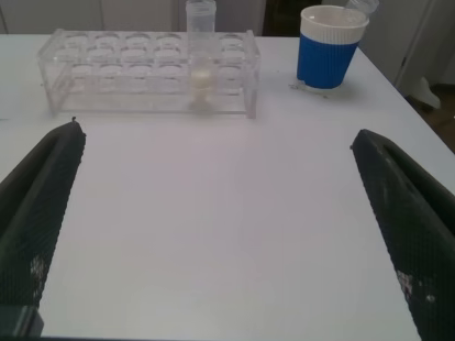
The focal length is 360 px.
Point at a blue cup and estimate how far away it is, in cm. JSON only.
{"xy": [334, 24], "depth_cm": 43.6}
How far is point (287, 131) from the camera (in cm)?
39.4
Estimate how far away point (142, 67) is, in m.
0.389
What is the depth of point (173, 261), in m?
0.269
